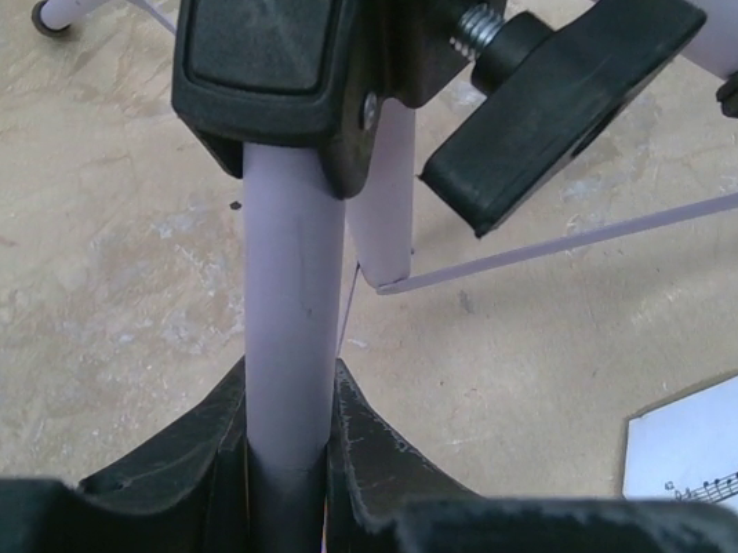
Prompt: What's the camera depth reading for pixel x=691, y=323?
Response: Approximately 27.2 cm.

Prompt: Could you work out the distance between pixel x=515, y=284 and pixel x=691, y=323?
Response: Approximately 7.7 cm.

Prompt: Guess how far pixel x=515, y=284 is from the lens.
Response: Approximately 28.0 cm.

Prompt: Need depth of pixel x=312, y=378 from the camera.
Response: Approximately 9.2 cm.

Prompt: Estimate how far pixel x=527, y=235 lies from pixel x=301, y=386 in the physical scene.
Response: Approximately 21.5 cm.

